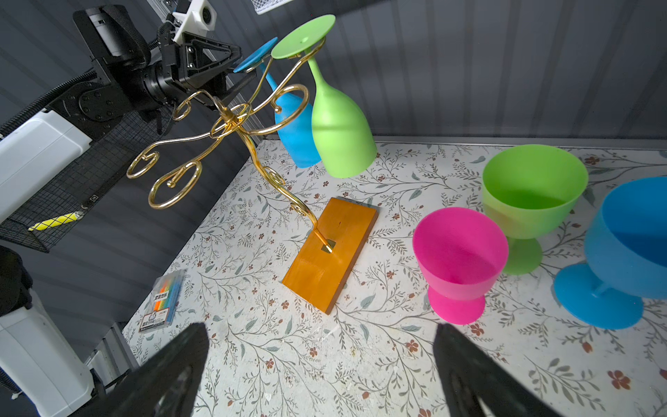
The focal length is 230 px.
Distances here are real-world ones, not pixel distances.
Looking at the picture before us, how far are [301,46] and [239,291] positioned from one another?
48.8cm

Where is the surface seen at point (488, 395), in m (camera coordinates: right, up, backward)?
(0.050, -0.054, -0.070)

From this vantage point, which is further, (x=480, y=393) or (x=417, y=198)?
(x=417, y=198)

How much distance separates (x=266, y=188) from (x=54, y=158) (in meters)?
0.46

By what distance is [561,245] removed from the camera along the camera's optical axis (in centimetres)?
33.4

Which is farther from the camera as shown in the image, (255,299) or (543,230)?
(255,299)

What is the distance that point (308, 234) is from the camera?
549mm

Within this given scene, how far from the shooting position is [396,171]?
0.54 m

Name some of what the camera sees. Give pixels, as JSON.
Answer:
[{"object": "blue wine glass", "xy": [294, 133]}, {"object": "wine glass rack", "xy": [330, 253]}]

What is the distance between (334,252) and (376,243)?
8.3 cm

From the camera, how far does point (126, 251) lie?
2.230 feet

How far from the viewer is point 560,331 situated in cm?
28.8

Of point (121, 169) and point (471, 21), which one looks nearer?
point (471, 21)

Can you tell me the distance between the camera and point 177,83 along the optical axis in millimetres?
321

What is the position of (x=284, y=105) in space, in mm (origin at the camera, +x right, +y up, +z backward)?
(-57, 141, -360)

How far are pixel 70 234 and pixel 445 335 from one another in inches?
32.89

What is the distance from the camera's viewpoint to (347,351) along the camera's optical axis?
378 mm

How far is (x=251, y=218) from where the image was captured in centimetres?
67.6
